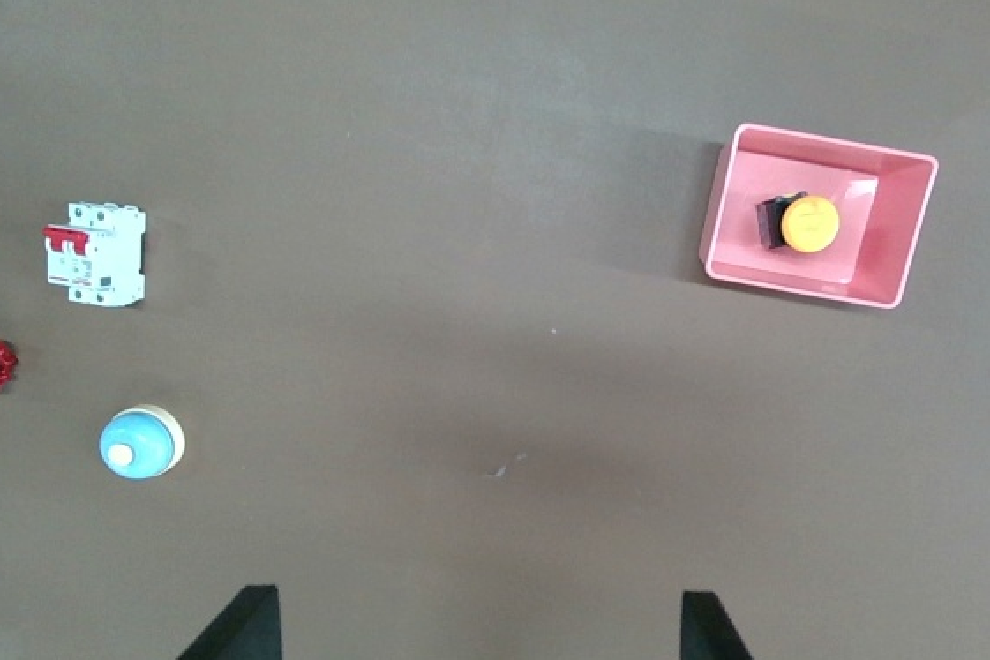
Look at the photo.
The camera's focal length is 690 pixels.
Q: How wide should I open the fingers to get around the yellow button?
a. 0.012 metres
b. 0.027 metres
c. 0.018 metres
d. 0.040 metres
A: d.
